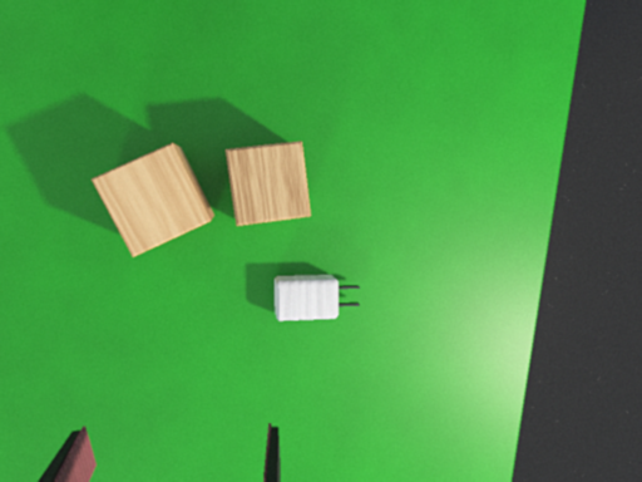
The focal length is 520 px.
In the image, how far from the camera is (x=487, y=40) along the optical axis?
377 millimetres

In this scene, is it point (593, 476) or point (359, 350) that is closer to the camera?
point (359, 350)

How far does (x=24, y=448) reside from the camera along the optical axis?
359mm

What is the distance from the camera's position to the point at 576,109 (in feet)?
3.42

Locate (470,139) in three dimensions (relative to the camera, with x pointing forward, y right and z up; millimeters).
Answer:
(384, 112, 75)

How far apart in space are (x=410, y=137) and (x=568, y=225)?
82.7 cm

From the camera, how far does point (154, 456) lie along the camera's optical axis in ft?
1.23

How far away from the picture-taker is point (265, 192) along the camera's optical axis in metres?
0.32

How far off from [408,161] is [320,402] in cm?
19.2

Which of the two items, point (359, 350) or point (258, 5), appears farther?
point (359, 350)

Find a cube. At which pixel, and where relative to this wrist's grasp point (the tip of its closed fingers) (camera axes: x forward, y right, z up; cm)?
[268,182], offset (18.0, 0.5, 9.0)

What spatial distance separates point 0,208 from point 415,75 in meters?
0.30

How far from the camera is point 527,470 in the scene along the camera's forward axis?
1.12 meters

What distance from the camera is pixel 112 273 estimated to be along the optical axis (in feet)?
1.16

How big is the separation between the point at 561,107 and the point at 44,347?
41.2cm

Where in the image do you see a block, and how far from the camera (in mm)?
(153, 198), 304 mm

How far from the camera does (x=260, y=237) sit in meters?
0.37

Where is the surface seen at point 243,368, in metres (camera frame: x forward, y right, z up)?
(0.377, -0.056, -0.093)

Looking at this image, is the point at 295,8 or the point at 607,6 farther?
the point at 607,6

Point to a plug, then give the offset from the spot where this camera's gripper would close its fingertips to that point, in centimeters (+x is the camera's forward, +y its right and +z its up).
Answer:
(307,296), offset (21.9, 2.8, 1.5)
